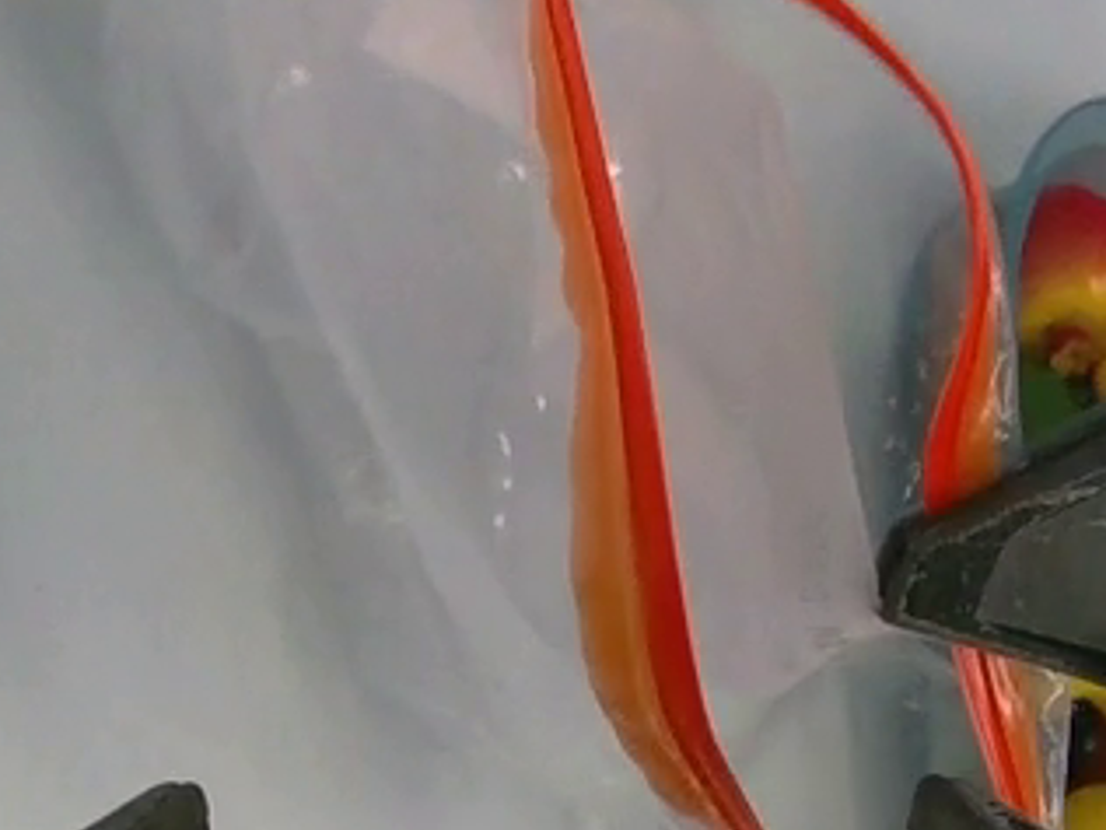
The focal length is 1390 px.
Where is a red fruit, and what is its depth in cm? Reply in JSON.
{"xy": [1086, 264], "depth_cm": 52.2}
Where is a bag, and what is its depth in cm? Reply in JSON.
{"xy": [456, 110], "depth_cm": 38.3}
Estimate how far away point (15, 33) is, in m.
0.311
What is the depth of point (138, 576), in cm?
33.2
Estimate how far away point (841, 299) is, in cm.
49.4
